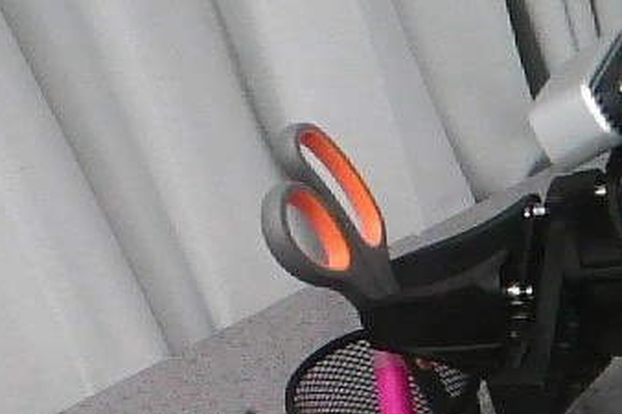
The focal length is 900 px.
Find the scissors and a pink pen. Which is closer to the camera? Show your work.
Scissors: pixel (352, 262), depth ≈ 35.7 cm
Pink pen: pixel (392, 381), depth ≈ 41.9 cm
Comparison: 35.7 < 41.9
Closer: scissors
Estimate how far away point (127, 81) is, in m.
0.617
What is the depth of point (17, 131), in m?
0.587
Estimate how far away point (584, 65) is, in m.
0.295
